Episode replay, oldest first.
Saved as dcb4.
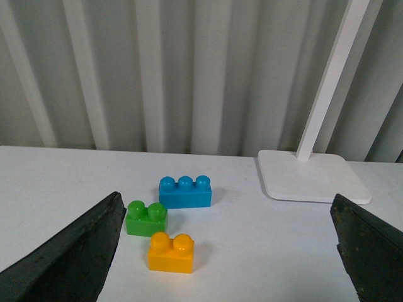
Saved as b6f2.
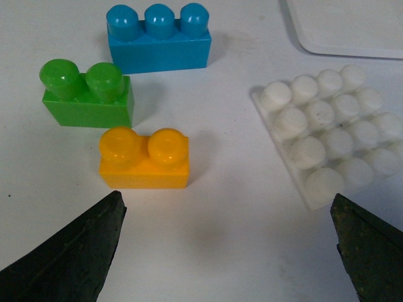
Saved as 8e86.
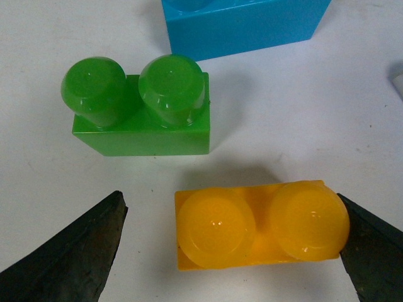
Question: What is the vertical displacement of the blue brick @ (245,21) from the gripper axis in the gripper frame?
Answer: 6.1 cm up

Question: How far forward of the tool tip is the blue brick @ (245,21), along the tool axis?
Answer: ~8.1 cm

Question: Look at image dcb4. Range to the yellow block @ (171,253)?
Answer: ~34.9 cm

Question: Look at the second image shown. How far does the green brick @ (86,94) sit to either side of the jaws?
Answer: 9.9 cm to the left

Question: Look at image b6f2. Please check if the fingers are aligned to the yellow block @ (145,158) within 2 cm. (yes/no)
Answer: No

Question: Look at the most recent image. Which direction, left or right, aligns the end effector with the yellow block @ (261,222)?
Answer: Right

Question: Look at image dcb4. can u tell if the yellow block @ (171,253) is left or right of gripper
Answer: Left

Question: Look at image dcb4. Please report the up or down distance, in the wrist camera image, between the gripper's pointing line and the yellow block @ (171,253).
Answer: 22.8 cm down

